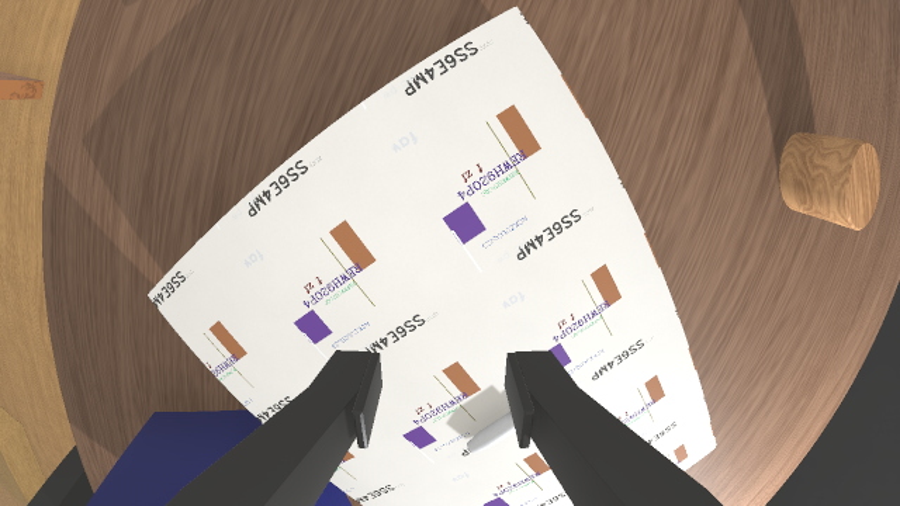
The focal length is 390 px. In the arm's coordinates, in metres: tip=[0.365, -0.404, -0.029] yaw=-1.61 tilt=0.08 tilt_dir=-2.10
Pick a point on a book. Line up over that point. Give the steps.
Book: at (446, 277)
Where the gripper would land: (436, 311)
Offset right in the picture ≈ 0.004 m
Offset up in the picture ≈ 0.011 m
Picture right, in the arm's axes = (cos(yaw), sin(yaw)) = (cos(-1.61), sin(-1.61)) = (-0.039, -0.999)
Picture up, in the arm's axes = (-sin(yaw), cos(yaw)) = (0.999, -0.039)
Move = offset right × picture right + offset up × picture up = 0.004 × (-0.039, -0.999) + 0.011 × (0.999, -0.039) = (0.011, -0.004) m
Goal = tip + move = (0.365, -0.404) + (0.011, -0.004) = (0.376, -0.408) m
Length of the move = √(0.011² + (-0.004)²) = 0.012 m
Lined up to begin with (within 0.02 m)? 0.012 < 0.02, so yes
